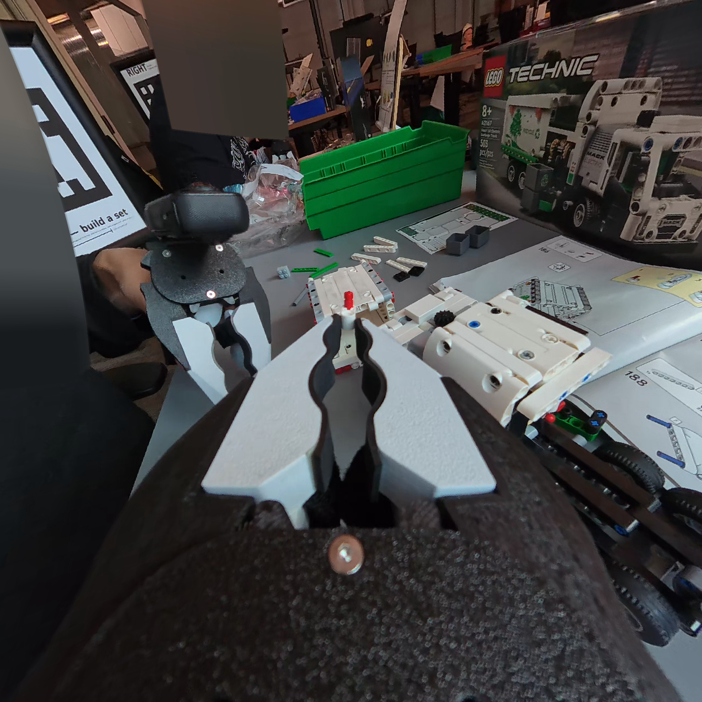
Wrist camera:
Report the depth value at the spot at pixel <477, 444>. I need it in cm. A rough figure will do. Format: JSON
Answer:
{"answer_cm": 7}
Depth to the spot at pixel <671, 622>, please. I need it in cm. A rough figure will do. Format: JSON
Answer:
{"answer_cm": 12}
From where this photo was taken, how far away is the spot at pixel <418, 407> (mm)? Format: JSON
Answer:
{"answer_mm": 84}
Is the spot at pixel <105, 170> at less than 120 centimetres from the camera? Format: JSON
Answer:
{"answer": true}
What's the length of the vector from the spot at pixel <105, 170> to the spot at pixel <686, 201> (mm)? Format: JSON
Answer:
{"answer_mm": 801}
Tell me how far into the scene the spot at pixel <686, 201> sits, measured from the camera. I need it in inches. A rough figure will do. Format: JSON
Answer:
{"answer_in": 10}
